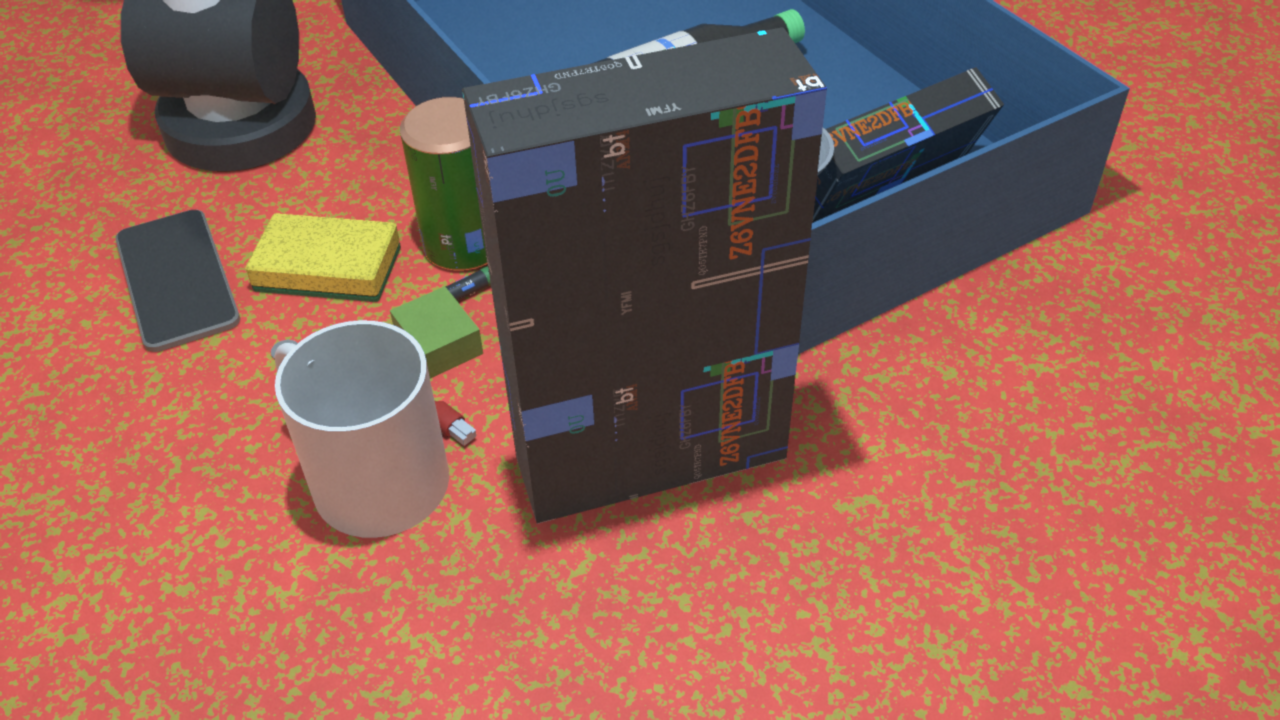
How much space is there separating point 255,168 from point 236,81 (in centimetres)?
8.5

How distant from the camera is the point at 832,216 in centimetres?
82.2

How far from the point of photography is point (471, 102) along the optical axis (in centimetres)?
61.3

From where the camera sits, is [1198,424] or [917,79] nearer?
[1198,424]

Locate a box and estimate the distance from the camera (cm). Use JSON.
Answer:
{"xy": [904, 140], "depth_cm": 92.7}

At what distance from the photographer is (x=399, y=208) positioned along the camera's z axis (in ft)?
3.354

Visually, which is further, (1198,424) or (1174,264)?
(1174,264)

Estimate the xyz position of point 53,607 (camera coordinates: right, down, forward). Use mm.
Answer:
(-364, 154, 766)

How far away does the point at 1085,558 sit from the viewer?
77.6 cm

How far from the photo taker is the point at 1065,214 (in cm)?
98.2

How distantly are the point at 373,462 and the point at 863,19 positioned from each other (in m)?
0.667

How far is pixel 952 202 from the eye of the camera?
0.883 metres

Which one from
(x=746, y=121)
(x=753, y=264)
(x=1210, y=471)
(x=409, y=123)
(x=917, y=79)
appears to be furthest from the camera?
(x=917, y=79)

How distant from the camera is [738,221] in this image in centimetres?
66.4

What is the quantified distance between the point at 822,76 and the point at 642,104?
0.568 m

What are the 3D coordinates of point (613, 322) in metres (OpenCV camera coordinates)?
(-0.015, -0.021, 0.690)

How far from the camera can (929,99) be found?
37.29 inches

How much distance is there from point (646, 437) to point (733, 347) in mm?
84
